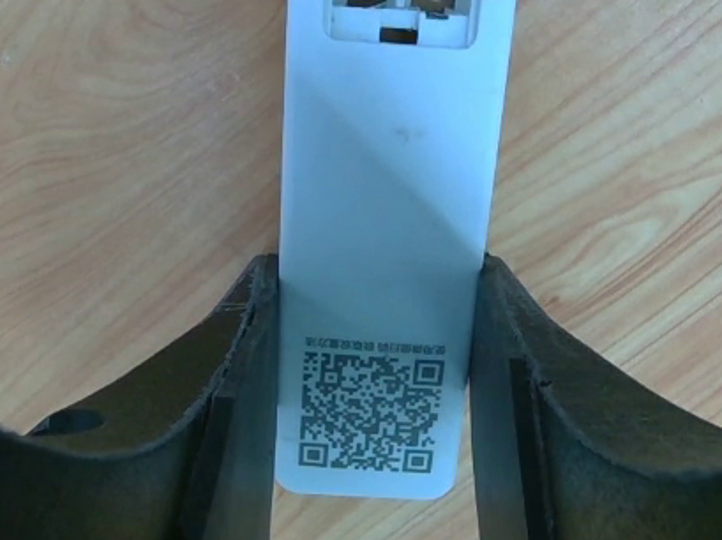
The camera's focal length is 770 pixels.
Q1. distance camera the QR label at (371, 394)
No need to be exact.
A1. 14 centimeters.

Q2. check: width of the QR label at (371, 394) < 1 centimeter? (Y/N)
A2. N.

